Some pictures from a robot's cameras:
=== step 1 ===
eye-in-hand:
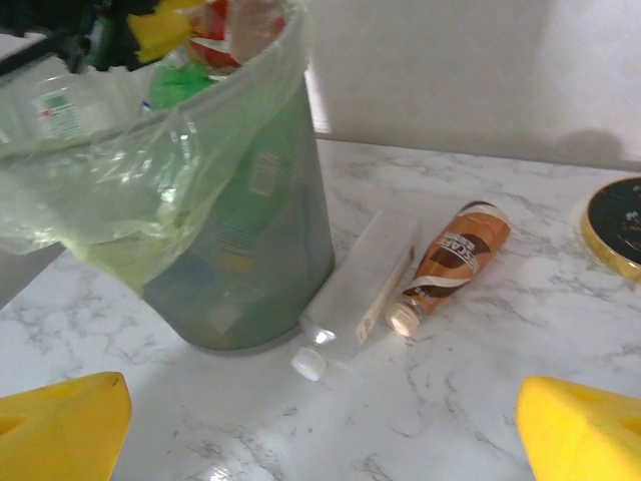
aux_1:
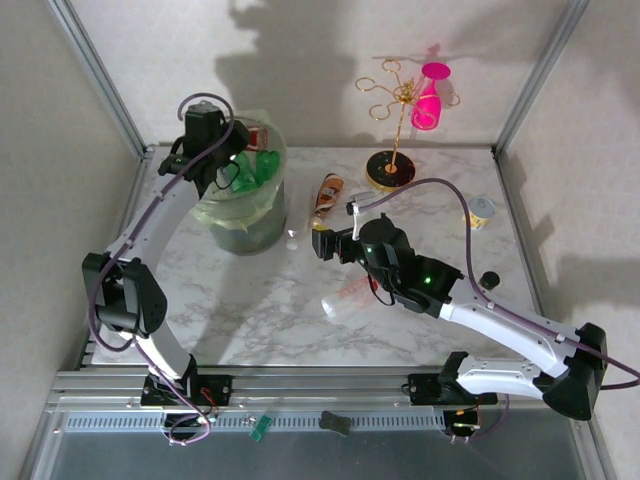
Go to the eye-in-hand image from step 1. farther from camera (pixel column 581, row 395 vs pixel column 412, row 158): Pixel column 412, row 158.
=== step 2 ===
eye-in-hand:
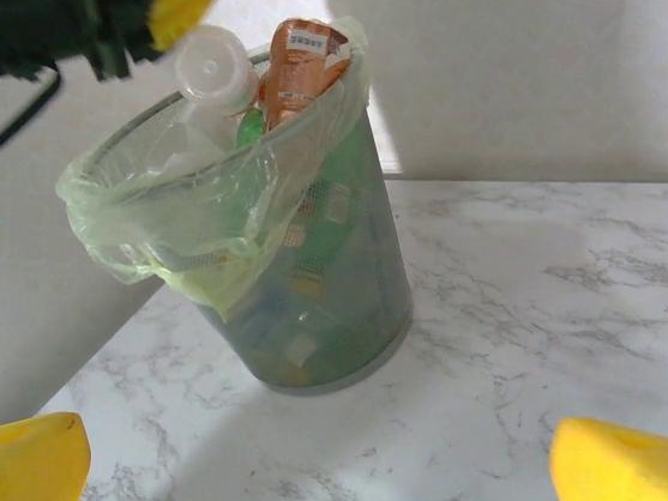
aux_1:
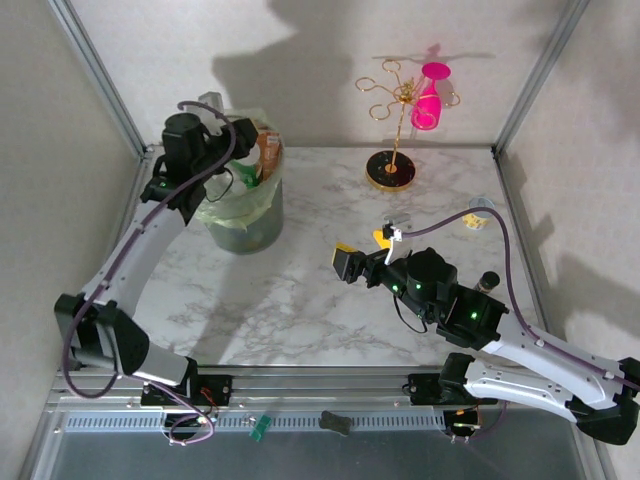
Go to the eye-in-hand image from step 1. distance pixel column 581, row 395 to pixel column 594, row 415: 1 centimeter.
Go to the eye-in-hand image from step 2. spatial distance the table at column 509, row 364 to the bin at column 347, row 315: 16 centimeters.
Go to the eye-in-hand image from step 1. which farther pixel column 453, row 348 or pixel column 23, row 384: Pixel column 23, row 384.
